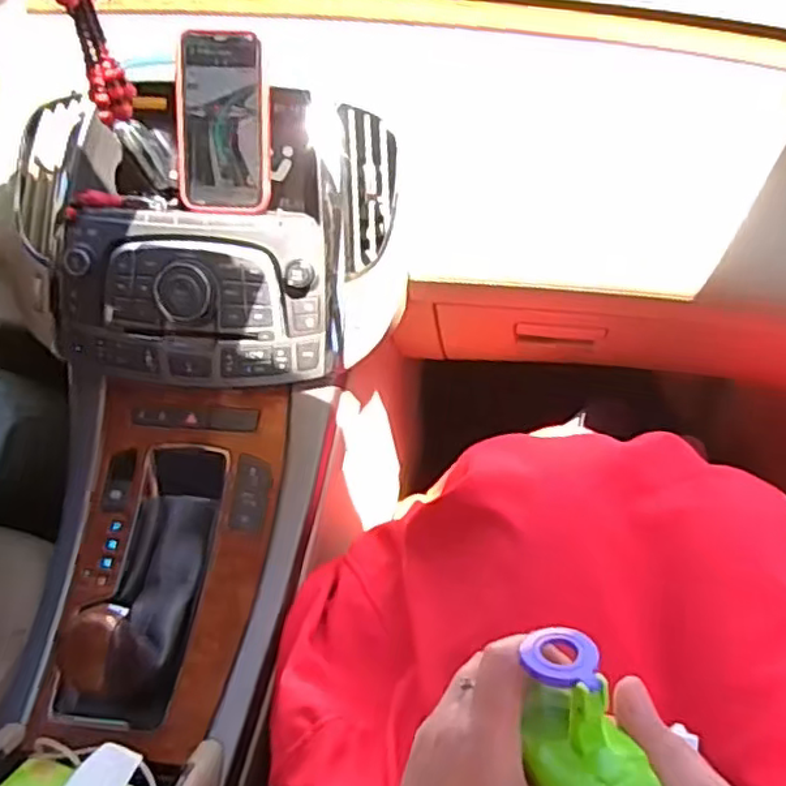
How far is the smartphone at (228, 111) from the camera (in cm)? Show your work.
Opposite edges: (222, 31), (222, 212)
Real size across the line of sight ≈ 15.9 cm
Size in the image = 212 - 31 = 181 px
Focal length ≈ 740 px
Distance = focal length × real size / size in the image = 740 × 15.9 / 181 = 65.0 cm
